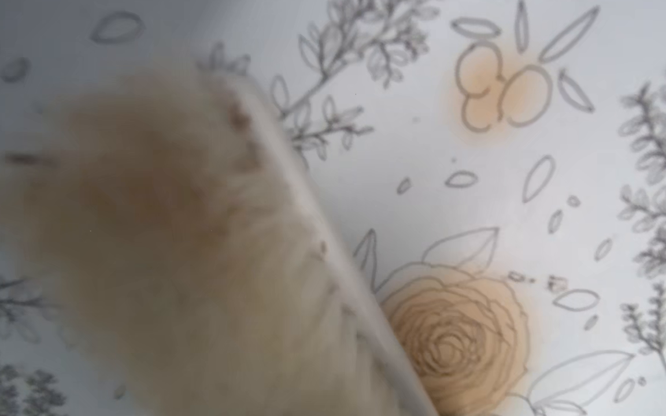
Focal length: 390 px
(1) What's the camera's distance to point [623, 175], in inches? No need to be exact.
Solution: 3in
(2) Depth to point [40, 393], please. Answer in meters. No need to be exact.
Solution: 0.09m
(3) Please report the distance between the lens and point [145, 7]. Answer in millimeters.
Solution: 69mm
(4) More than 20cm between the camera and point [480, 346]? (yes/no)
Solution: No
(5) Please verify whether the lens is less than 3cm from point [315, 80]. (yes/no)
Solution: No
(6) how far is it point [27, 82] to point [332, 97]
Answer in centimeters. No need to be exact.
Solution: 5cm
